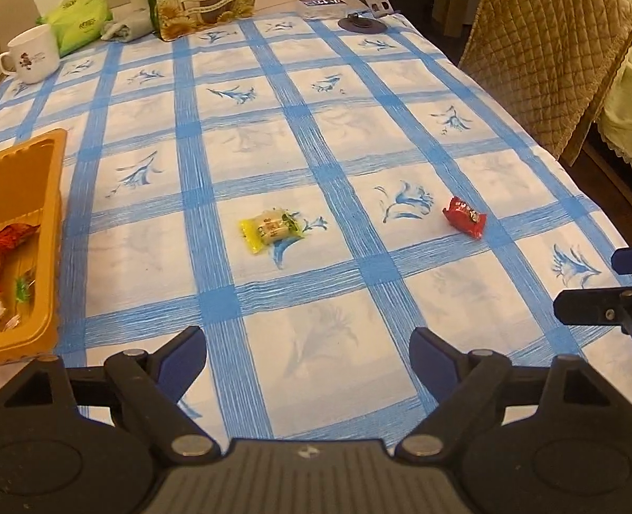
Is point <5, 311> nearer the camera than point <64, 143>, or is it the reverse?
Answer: Point <5, 311>.
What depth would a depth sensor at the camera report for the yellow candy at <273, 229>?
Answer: About 298 millimetres.
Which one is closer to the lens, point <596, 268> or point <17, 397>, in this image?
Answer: Point <17, 397>.
